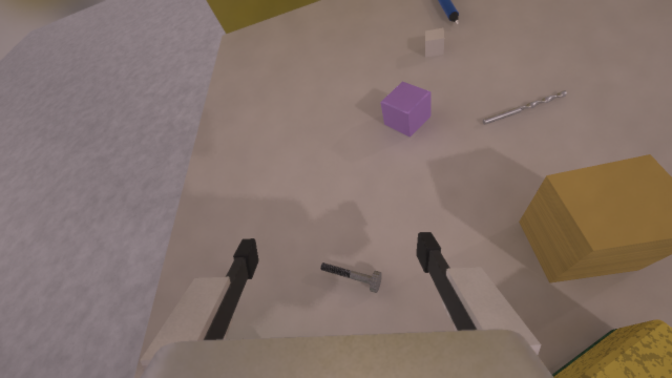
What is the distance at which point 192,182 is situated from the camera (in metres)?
0.312

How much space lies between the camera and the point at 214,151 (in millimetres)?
330

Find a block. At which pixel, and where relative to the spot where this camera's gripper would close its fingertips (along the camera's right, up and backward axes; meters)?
(601, 219), offset (0.124, 0.018, 0.026)

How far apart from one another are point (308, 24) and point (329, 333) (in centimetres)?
42.6

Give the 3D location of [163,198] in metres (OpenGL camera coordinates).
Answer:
(-0.855, -0.049, -1.399)

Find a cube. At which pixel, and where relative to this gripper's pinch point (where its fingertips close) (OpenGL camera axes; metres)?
(435, 42), offset (0.106, 0.189, -0.143)

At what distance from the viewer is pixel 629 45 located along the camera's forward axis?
25.2 centimetres

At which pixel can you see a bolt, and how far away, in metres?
(355, 276), 0.199 metres

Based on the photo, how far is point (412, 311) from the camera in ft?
0.612

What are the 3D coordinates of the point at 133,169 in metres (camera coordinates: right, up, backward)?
(-1.142, 0.110, -1.596)

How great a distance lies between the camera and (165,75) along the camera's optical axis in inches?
83.81

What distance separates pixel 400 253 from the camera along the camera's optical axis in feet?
0.685

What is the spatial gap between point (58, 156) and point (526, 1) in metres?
2.621

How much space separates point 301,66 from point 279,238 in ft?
0.802

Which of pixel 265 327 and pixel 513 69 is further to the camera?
pixel 513 69

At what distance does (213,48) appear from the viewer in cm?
214.5

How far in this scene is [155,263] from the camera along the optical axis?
119.7 centimetres

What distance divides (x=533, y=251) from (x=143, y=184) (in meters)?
1.753

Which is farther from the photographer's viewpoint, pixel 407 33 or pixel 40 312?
pixel 40 312

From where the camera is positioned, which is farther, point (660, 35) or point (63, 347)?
point (63, 347)
